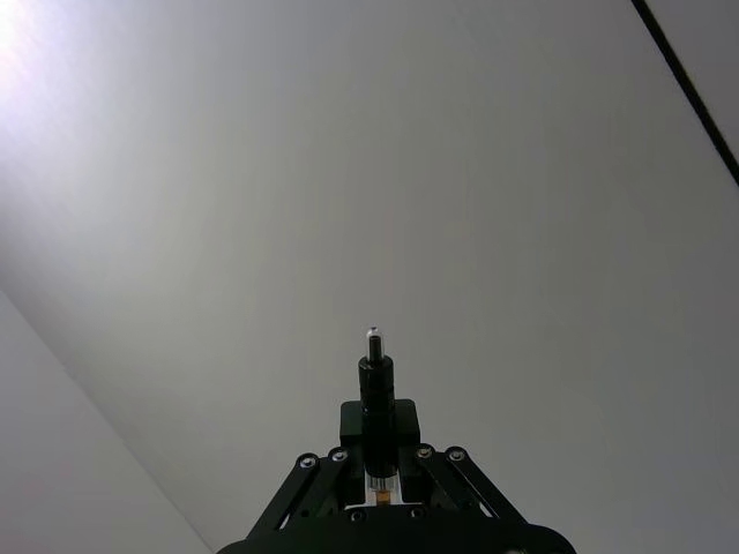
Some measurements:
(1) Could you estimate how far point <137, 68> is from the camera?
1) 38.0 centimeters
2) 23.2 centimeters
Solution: 1
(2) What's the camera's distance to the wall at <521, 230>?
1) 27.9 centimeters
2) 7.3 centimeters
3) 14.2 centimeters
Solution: 1
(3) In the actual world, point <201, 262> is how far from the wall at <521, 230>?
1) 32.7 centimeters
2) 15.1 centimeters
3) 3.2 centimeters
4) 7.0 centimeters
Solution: 1
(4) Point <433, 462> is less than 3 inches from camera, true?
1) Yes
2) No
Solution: 2
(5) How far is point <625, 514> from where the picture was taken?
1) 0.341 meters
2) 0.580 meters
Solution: 1
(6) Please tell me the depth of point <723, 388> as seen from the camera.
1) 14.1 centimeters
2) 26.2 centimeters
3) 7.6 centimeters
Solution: 2
